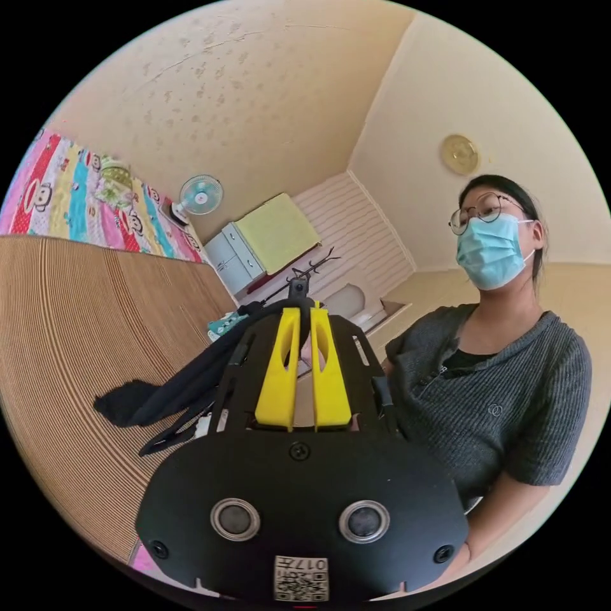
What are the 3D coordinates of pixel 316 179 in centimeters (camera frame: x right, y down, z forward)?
(13.1, -231.0, 260.2)

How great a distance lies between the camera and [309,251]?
2944mm

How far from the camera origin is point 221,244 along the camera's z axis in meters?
2.457

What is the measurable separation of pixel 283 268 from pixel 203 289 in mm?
1834

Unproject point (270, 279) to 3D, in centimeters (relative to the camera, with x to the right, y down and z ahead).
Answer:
(-64.1, -55.2, 292.2)

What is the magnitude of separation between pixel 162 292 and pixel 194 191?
1073mm

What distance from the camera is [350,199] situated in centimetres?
283.2

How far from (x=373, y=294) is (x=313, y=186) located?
7.504 ft

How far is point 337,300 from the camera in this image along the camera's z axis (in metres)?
3.175

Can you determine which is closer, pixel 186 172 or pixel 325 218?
pixel 186 172

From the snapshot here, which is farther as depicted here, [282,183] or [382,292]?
[382,292]

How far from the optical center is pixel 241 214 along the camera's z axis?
96.32 inches

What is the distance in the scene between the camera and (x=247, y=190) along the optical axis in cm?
196.8

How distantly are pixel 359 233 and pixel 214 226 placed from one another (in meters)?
2.439

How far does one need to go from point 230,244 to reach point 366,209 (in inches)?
97.20

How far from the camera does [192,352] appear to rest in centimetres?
71.6

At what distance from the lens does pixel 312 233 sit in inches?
106.54

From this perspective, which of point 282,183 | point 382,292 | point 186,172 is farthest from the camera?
point 382,292

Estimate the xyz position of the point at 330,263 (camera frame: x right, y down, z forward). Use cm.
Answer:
(38.7, -85.1, 303.0)

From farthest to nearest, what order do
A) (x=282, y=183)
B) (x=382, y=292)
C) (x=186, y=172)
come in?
(x=382, y=292) → (x=282, y=183) → (x=186, y=172)

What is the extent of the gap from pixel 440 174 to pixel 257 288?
10.234ft

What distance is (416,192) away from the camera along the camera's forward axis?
1.871 m
